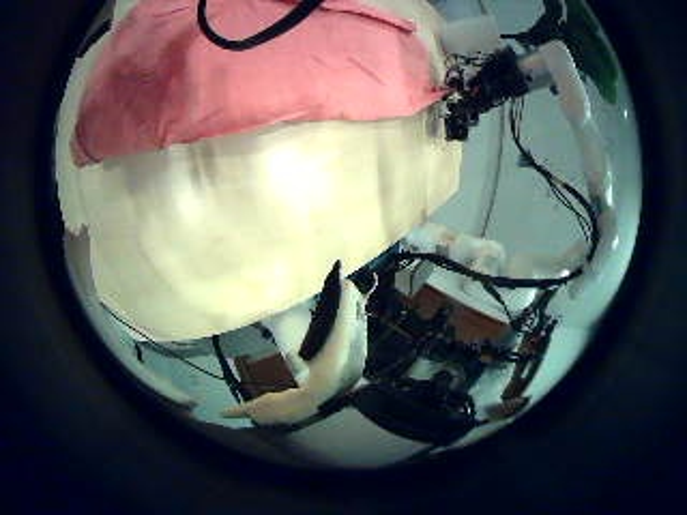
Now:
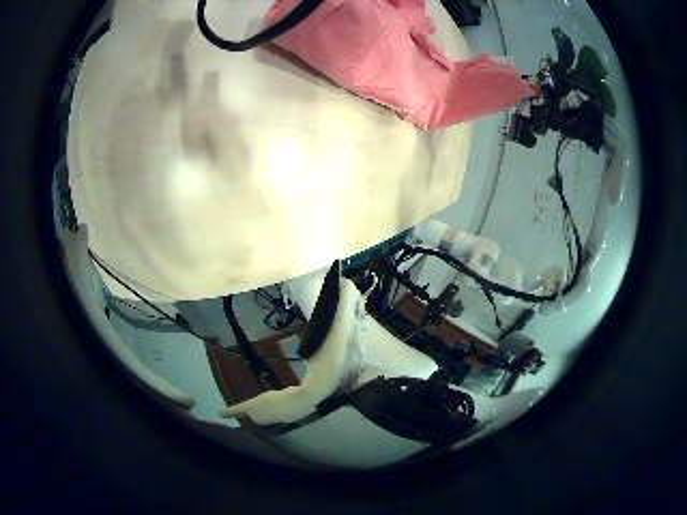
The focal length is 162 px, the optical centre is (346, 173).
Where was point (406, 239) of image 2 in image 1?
[403, 244]
